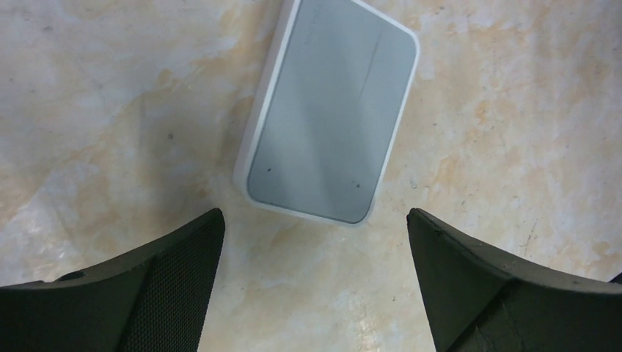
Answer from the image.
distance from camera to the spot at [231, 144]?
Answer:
The depth is 5.9 in.
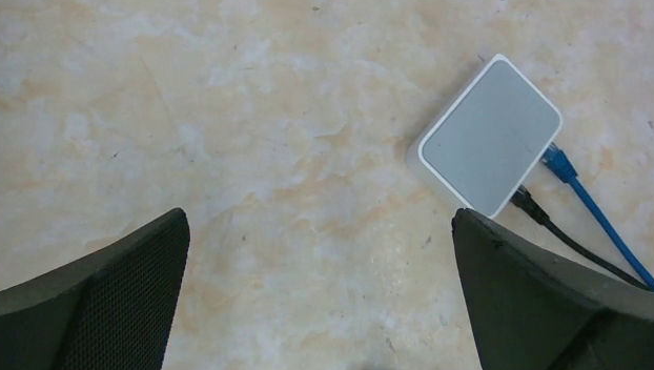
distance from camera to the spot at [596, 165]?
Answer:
The depth is 13.7 in.
